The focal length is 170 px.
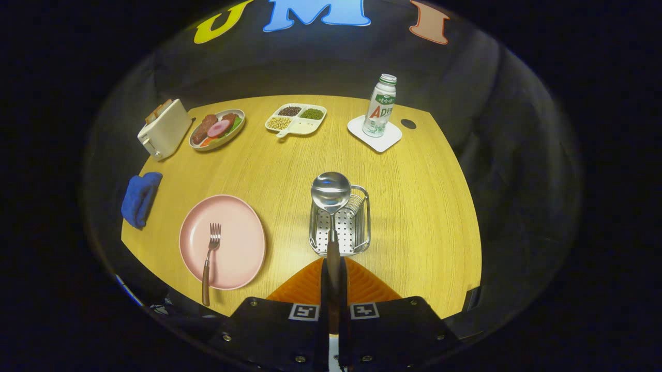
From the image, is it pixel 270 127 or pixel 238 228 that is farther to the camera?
pixel 270 127

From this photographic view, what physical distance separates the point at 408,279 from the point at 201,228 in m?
0.416

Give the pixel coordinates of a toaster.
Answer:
(163,129)

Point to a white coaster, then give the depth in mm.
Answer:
(393, 139), 420 mm

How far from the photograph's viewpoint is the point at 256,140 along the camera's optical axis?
1.330 ft

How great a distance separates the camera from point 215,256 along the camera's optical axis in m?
0.229

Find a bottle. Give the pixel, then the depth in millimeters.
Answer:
(380, 106), 329 millimeters

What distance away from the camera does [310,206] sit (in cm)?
31.1

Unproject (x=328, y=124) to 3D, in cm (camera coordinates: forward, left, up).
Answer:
(45.5, 2.2, 21.6)

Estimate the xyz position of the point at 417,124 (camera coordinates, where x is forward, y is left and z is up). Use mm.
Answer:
(492, -284, 256)

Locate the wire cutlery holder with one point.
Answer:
(357, 227)

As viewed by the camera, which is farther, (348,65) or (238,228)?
(348,65)

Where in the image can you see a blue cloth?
[139,199]

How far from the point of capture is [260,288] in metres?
0.214

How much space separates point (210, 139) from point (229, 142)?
0.220ft

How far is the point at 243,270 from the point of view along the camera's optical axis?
0.729 feet

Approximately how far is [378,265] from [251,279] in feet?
0.699

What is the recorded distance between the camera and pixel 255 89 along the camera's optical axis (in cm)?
51.1

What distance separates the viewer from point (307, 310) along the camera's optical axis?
0.060 meters

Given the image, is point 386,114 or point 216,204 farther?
point 386,114

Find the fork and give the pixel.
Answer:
(206,277)

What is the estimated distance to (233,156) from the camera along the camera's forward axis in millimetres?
371

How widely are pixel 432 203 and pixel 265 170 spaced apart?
1.252 feet
